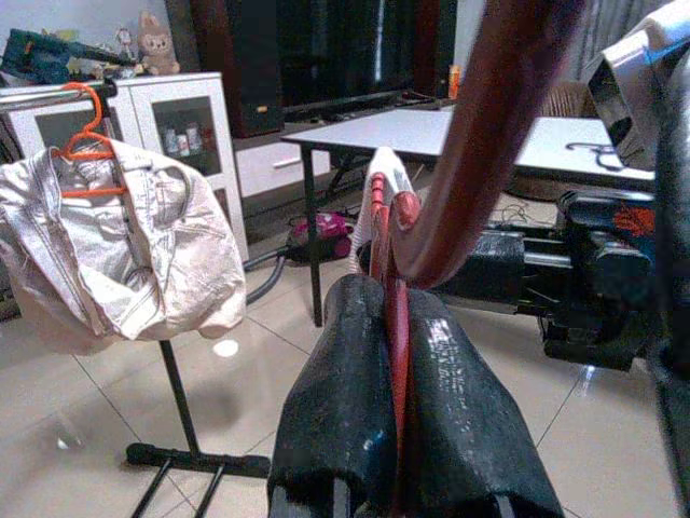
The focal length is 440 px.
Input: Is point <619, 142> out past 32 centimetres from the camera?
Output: no
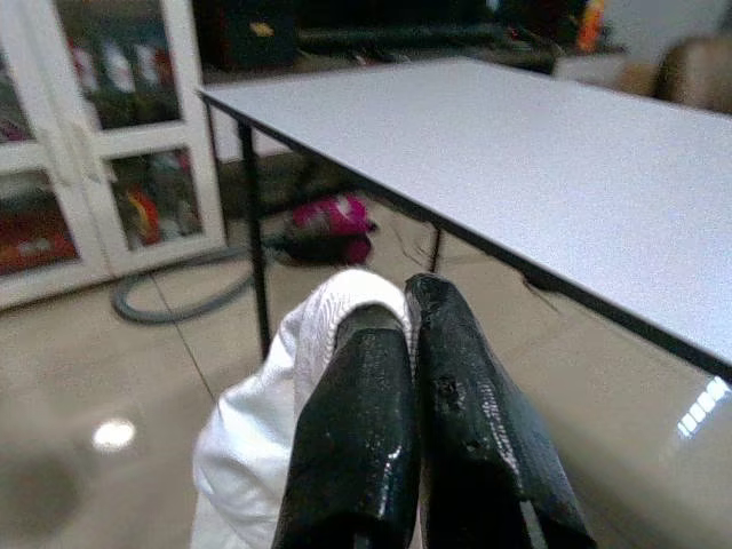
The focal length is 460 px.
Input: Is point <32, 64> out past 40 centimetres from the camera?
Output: yes
